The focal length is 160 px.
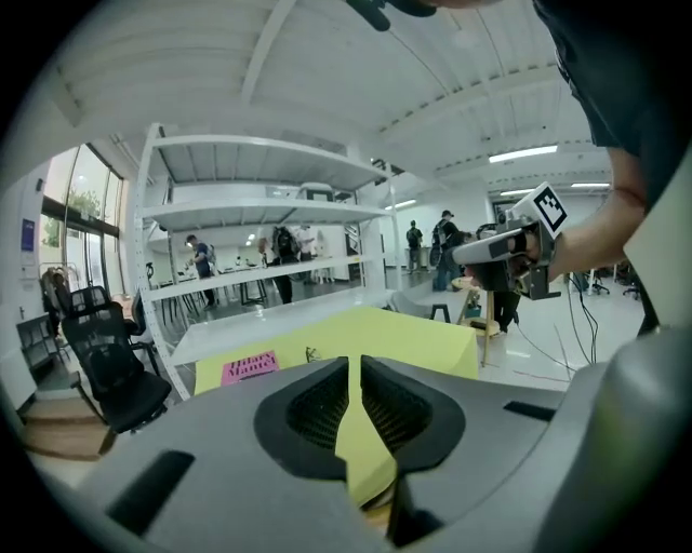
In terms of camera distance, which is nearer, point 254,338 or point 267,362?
point 267,362

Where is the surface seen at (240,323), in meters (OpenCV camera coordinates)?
(-0.868, 0.364, 1.114)

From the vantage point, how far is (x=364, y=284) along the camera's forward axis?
2199 millimetres

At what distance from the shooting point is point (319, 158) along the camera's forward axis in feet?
3.611

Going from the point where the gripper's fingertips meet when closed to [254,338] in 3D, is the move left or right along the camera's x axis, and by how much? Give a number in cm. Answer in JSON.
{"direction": "left", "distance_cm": 60.3}

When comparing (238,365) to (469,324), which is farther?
(469,324)

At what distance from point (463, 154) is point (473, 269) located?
3.919 metres

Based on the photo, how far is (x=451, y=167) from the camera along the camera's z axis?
2938mm

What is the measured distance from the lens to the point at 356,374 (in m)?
0.390

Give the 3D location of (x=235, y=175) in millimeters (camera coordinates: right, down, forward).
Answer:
(-987, -865, 1084)

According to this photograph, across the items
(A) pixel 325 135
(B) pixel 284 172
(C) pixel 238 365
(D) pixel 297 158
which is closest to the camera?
(C) pixel 238 365

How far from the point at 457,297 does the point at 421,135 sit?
3024mm

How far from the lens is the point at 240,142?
2.294ft

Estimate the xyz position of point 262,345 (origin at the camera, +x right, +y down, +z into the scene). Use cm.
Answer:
(-34.7, 26.5, 56.3)

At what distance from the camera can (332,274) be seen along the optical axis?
15.092 ft

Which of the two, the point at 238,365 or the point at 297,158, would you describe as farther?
the point at 297,158

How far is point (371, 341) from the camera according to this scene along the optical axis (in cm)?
54.3

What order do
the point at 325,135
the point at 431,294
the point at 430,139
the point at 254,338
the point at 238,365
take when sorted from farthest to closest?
the point at 431,294
the point at 430,139
the point at 325,135
the point at 254,338
the point at 238,365

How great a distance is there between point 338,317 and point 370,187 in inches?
71.88

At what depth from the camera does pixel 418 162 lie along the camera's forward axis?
111.65 inches

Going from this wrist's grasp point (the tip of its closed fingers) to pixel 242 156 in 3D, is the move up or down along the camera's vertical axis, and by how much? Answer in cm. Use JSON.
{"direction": "up", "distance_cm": 90.0}

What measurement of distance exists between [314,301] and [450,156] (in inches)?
147.24

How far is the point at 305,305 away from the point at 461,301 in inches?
106.56

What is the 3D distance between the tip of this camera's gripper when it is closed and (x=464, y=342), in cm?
50.6

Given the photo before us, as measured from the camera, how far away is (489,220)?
141.03 inches

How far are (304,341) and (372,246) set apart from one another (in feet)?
5.399

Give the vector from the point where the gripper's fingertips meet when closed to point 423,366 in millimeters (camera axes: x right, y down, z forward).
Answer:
(180, 183, 270)
